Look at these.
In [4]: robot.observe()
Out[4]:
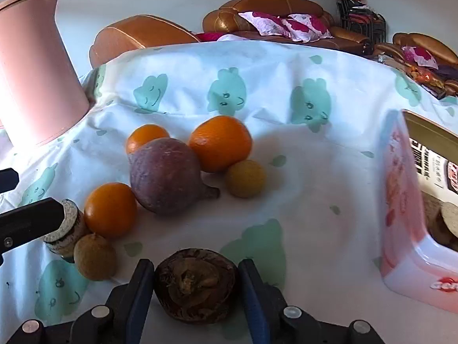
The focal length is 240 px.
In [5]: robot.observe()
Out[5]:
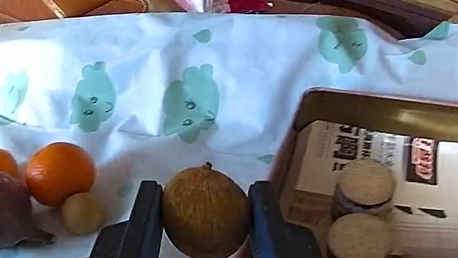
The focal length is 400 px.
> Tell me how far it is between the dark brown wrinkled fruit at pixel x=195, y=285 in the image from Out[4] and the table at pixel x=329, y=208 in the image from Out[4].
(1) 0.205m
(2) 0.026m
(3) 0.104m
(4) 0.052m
3
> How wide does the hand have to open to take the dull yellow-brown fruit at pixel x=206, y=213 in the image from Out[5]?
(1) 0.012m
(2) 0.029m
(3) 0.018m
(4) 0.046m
2
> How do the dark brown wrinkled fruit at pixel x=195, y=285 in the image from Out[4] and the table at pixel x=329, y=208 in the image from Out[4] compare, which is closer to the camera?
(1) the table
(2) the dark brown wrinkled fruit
2
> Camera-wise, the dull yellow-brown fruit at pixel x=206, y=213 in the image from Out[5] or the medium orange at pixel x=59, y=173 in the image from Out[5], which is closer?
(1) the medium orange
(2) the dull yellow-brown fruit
2
